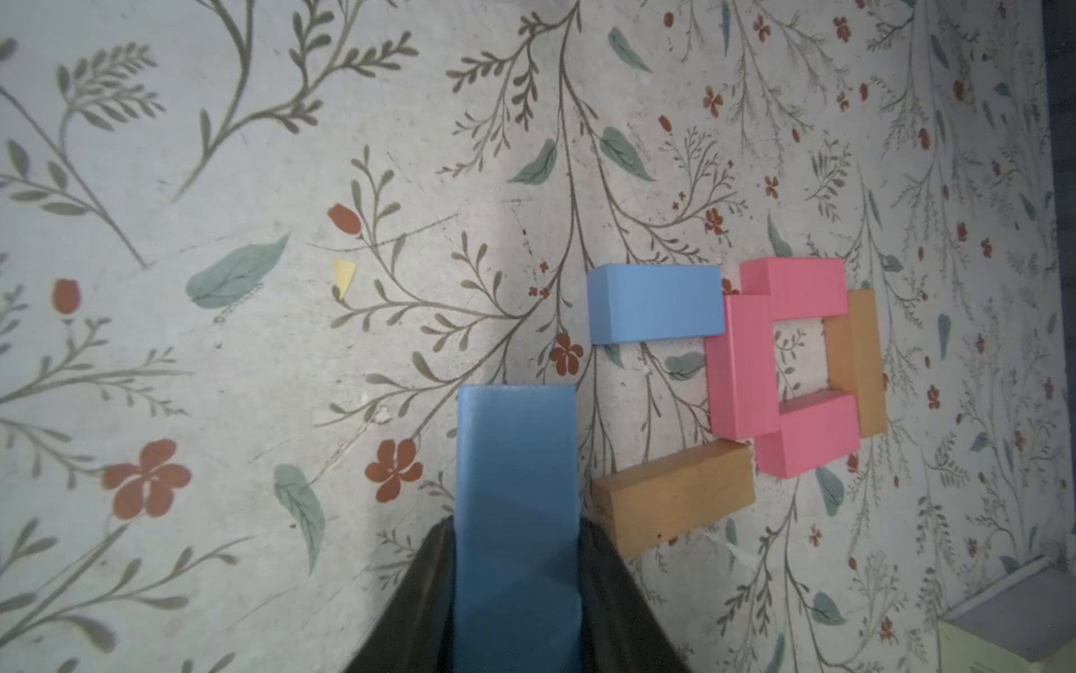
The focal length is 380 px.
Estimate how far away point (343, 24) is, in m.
0.127
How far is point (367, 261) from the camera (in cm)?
12.6
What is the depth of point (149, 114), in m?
0.106
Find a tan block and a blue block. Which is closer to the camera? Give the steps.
Tan block: at (853, 342), depth ~ 20.5 cm
Blue block: at (517, 608), depth ~ 7.6 cm
Comparison: 7.6 < 20.5
Closer: blue block
